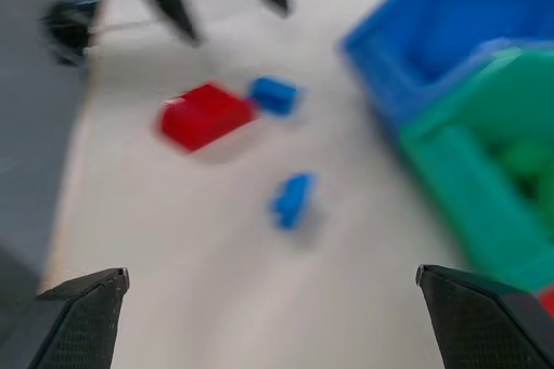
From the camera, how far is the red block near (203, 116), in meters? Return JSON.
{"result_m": 0.259}

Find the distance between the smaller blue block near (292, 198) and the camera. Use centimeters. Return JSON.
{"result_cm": 21.9}

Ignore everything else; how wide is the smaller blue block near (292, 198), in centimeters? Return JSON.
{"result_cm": 1.7}

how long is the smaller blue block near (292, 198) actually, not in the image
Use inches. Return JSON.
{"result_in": 1.2}

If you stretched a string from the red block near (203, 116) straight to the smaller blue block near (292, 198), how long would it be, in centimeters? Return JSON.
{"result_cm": 8.4}

